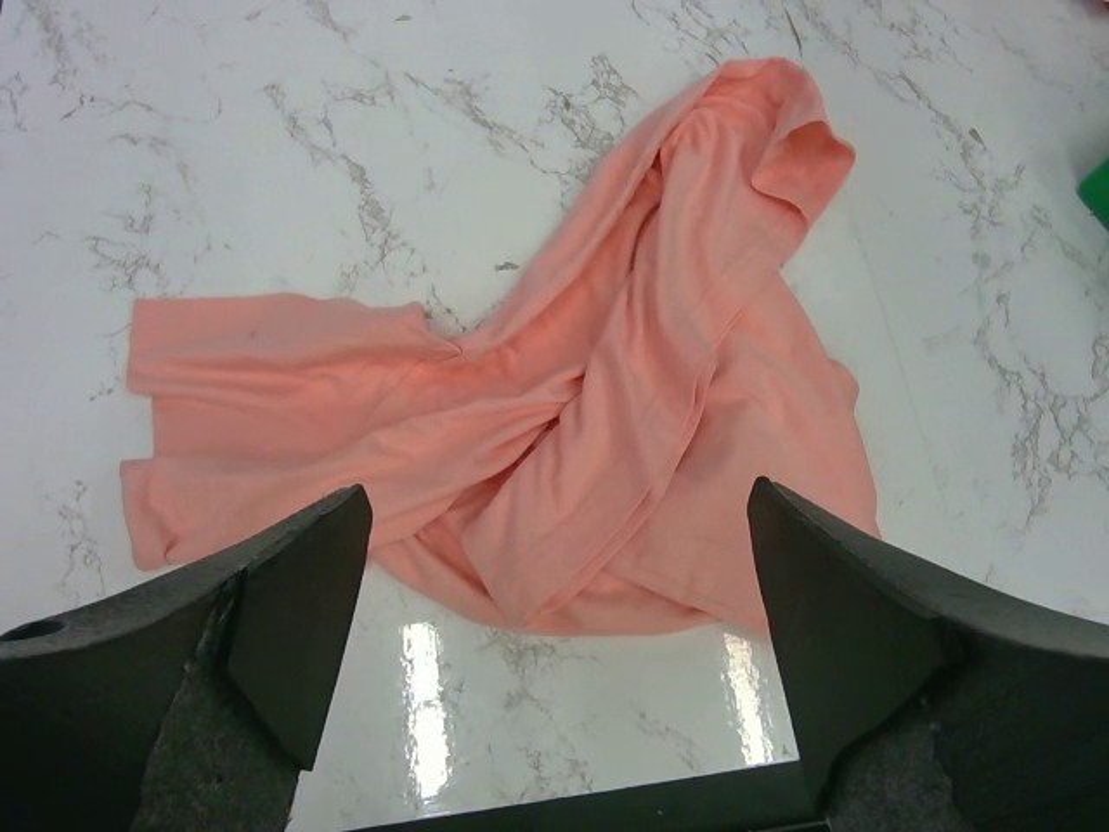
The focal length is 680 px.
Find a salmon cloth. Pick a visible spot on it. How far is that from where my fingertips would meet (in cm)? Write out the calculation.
Where the fingertips would meet: pixel (556, 503), depth ≈ 14.9 cm
Salmon cloth: pixel (557, 460), depth ≈ 36.5 cm
Ahead = object depth - fingertip depth = 36.5 - 14.9 = 21.6 cm
Right of the fingertips ≈ -0.2 cm
Down from the fingertips ≈ 0.4 cm
Straight-line distance = sqrt(ahead^2 + right^2 + down^2) = sqrt(21.6^2 + (-0.2)^2 + 0.4^2) = 21.6 cm
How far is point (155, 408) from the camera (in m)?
0.396
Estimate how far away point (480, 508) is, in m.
0.371
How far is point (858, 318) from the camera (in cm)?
43.5
